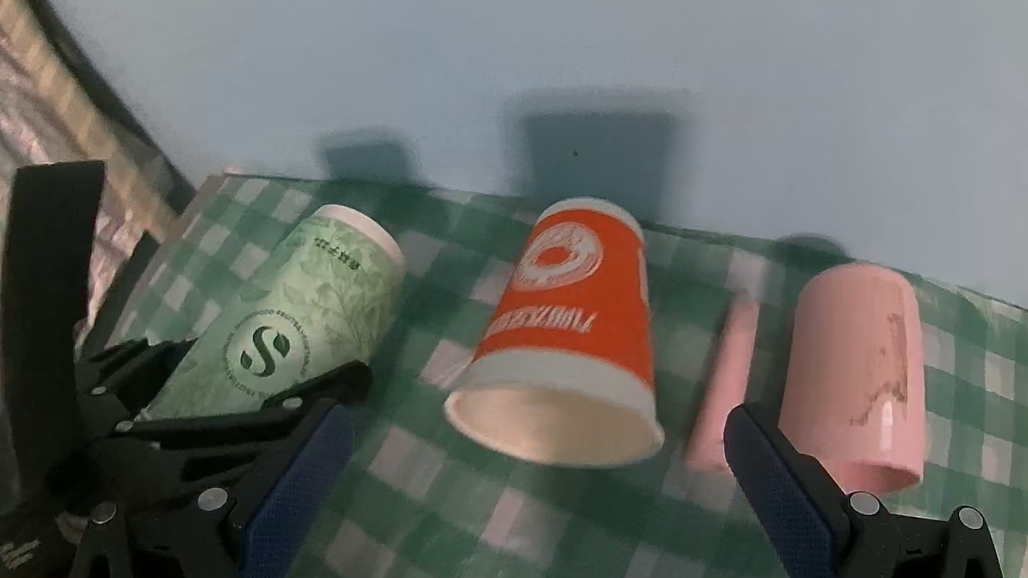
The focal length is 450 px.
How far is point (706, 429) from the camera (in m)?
0.185
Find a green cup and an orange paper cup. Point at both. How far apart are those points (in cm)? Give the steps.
Green cup: pixel (315, 307), depth: about 16.1 cm
Orange paper cup: pixel (556, 382), depth: about 14.0 cm
Gap in the image plane: about 9.6 cm
Depth gap = 16.1 - 14.0 = 2.1 cm
Straight-line distance = sqrt(gap in the image plane^2 + depth gap^2) = sqrt(9.6^2 + 2.1^2) = 9.8 cm
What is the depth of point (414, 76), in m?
0.228
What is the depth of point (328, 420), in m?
0.097
